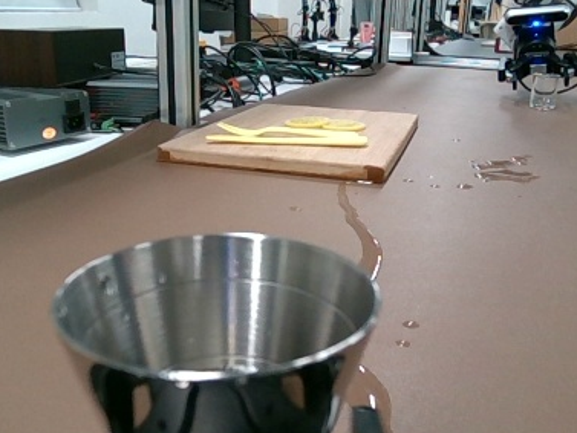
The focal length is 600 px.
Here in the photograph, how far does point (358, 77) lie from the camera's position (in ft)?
4.854

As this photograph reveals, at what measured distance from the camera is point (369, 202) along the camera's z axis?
503mm

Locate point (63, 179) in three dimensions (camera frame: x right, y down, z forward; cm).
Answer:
(-20.7, -3.4, 54.6)

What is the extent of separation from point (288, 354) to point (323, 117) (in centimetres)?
65.3

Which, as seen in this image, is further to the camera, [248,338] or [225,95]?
[225,95]

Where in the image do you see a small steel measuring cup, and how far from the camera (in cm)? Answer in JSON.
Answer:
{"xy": [216, 328], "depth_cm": 12.4}

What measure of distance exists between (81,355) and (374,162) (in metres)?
0.503

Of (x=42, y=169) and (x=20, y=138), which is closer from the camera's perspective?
(x=42, y=169)

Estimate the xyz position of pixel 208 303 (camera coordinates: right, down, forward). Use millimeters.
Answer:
(-16, 18, 121)

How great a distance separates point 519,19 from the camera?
41.73 inches

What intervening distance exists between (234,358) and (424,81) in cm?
136.1

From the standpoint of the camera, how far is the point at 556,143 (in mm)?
766

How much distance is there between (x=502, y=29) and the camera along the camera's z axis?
3.644ft

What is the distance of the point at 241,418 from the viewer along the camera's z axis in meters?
0.089

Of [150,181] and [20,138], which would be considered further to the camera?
[20,138]

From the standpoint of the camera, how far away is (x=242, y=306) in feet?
0.408

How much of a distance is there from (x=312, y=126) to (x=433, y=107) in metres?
0.394

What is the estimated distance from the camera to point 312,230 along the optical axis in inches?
17.28
